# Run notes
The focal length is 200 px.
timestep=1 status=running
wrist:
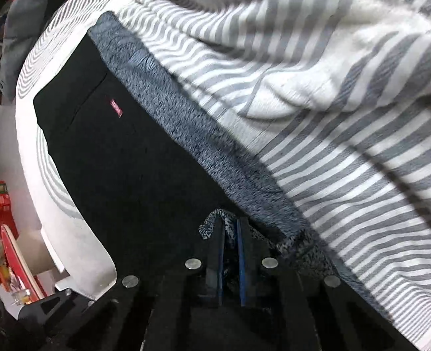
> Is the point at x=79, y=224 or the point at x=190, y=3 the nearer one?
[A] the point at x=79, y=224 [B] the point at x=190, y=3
B
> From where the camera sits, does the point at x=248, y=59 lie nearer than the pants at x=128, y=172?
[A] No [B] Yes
B
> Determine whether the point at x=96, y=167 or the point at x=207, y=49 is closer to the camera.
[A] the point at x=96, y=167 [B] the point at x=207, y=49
B
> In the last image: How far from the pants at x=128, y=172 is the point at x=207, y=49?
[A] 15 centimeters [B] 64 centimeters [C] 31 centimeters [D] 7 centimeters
A
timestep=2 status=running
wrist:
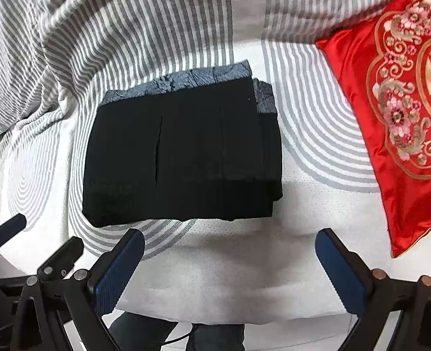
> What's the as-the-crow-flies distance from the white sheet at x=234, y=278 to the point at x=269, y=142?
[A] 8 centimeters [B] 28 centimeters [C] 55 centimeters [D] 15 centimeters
D
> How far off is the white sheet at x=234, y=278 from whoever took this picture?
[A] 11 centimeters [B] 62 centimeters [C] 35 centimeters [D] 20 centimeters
D
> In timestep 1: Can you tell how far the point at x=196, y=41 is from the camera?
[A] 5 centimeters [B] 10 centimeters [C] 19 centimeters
C
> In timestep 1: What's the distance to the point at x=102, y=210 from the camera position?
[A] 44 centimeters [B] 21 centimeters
B
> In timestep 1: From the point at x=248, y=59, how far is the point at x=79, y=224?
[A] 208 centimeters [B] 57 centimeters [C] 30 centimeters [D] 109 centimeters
C
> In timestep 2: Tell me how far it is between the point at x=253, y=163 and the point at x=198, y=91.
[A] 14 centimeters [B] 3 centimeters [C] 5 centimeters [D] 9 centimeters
D
